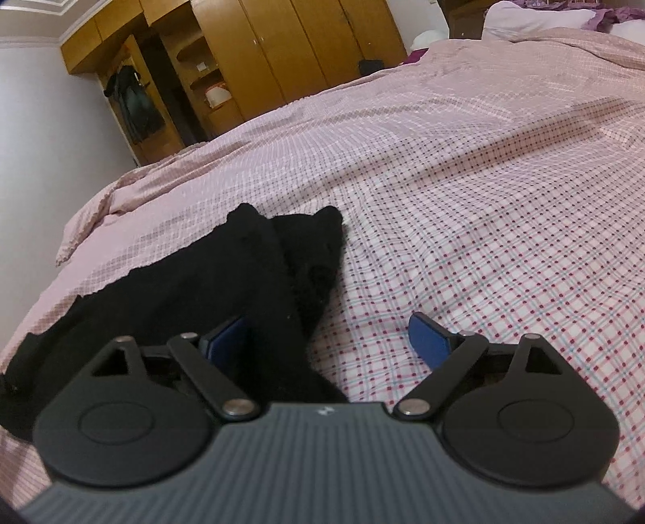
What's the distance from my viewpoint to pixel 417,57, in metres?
1.370

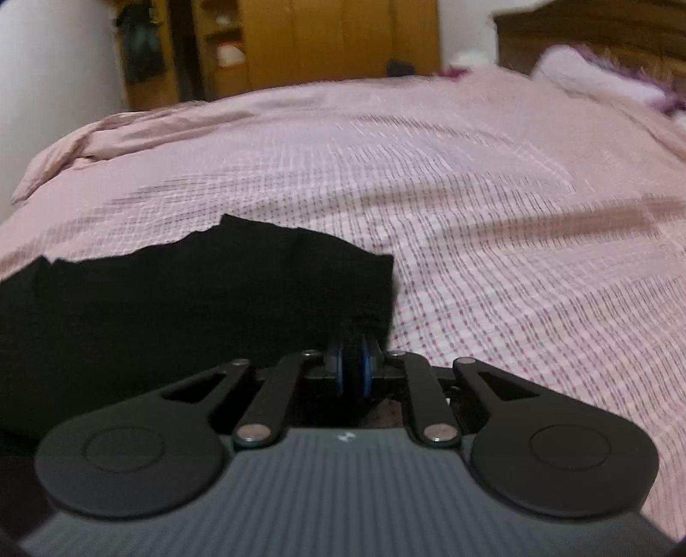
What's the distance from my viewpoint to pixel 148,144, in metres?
0.700

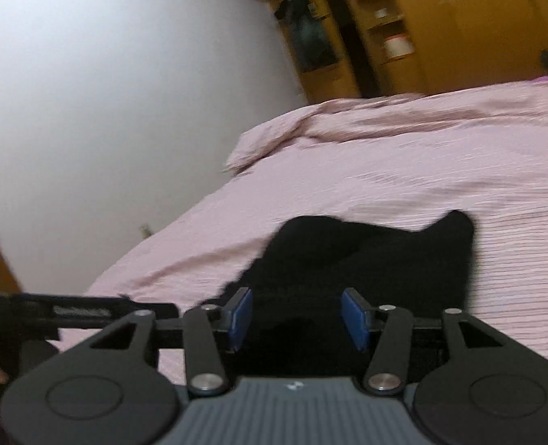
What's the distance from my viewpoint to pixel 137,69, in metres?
1.704

